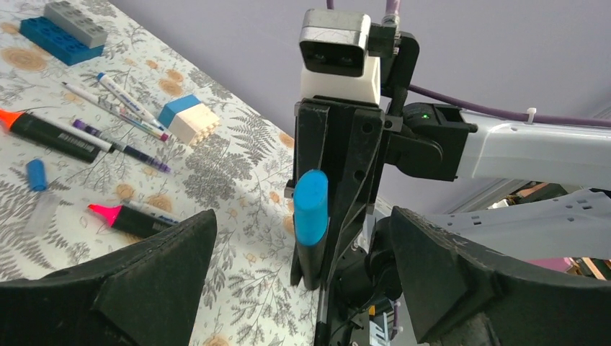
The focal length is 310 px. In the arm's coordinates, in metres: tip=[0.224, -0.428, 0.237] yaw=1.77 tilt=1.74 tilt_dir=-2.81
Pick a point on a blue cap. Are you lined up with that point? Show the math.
Blue cap: at (310, 196)
Spot straight below the gripper: (302, 215)
Error right in the image ≈ -0.001 m
Error up in the image ≈ 0.006 m
Image right, in the arm's axes = (cos(yaw), sin(yaw)) = (cos(1.77), sin(1.77)) = (-0.198, 0.980)
Image up, in the arm's axes = (-sin(yaw), cos(yaw)) = (-0.980, -0.198)
Move = error right · image right + error up · image up = -0.001 · (-0.198, 0.980) + 0.006 · (-0.980, -0.198) = (-0.006, -0.002) m
Target = tip + move = (0.224, -0.428) + (-0.006, -0.002) = (0.218, -0.430) m
Distance to move = √((-0.006)² + (-0.002)²) = 0.006 m
Lined up (within 0.02 m)? 0.006 < 0.02, so yes
